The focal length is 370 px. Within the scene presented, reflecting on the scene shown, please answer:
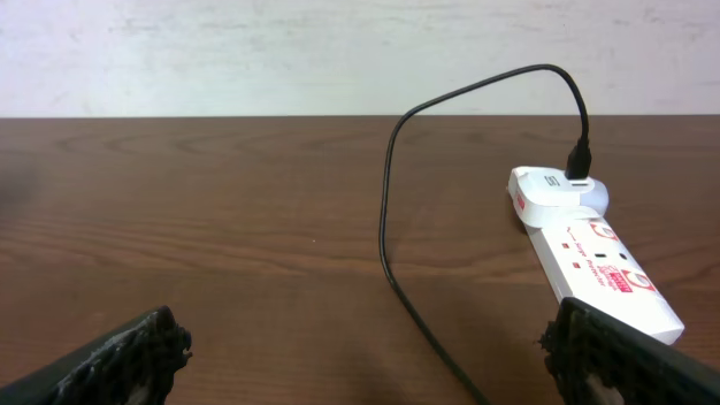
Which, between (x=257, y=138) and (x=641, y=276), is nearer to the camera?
(x=641, y=276)

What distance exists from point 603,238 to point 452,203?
139 millimetres

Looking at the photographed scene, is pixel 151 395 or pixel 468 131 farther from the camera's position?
pixel 468 131

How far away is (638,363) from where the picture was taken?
0.216ft

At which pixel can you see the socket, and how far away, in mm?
(597, 261), 285 mm

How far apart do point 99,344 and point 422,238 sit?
0.300 m

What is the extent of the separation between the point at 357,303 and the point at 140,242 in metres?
0.233

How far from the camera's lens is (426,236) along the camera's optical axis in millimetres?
356

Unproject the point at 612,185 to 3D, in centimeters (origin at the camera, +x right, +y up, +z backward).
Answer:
(27.9, 1.9, -41.2)

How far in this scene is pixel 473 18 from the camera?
514 millimetres

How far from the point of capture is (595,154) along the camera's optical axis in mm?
468

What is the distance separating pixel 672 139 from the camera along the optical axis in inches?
19.21

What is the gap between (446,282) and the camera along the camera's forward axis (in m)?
0.307

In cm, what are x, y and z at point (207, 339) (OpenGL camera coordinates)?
(-11.2, -10.1, -27.2)

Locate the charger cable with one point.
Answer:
[382,227]

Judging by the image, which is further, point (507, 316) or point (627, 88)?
point (627, 88)

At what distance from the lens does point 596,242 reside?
0.302 m

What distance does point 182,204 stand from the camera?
42.2cm

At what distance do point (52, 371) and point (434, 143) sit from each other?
0.485 m
